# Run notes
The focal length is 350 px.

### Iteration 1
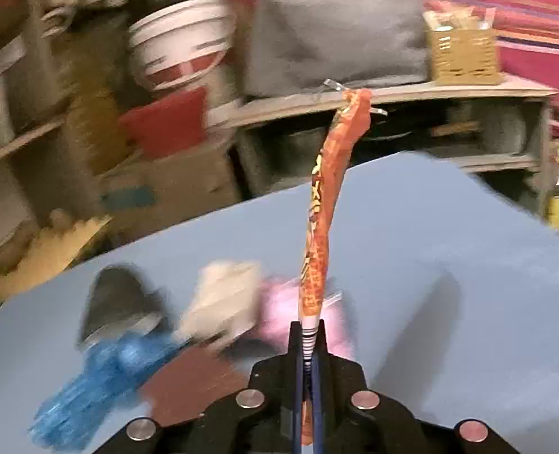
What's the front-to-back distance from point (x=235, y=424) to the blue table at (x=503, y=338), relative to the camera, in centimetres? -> 13.0 centimeters, approximately.
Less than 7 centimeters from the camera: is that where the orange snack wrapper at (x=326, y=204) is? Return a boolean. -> False
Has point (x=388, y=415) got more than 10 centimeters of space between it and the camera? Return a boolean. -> False

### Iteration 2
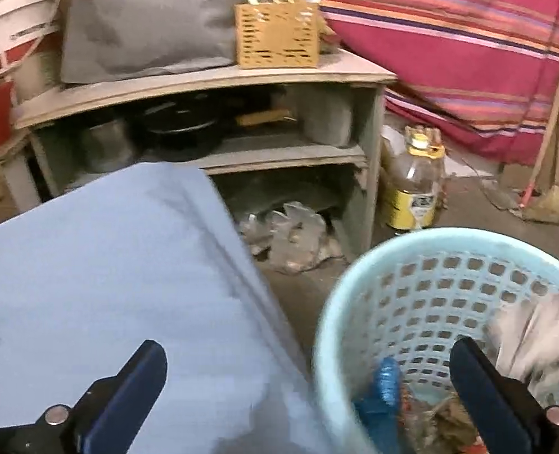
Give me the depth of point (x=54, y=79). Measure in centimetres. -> That's 73.3 centimeters.
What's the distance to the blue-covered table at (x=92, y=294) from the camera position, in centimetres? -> It's 25.4 centimeters away.
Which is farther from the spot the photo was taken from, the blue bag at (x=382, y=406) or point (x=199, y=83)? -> Point (x=199, y=83) is the more distant one.
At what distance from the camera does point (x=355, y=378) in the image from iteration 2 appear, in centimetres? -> It's 29.1 centimeters away.
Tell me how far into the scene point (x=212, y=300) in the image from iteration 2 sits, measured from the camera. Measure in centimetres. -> The depth is 24.4 centimeters.
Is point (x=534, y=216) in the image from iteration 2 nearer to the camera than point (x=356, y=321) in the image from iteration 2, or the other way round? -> Point (x=356, y=321) in the image from iteration 2 is closer to the camera.
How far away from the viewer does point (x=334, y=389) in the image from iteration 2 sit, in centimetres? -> About 16.1 centimeters from the camera.
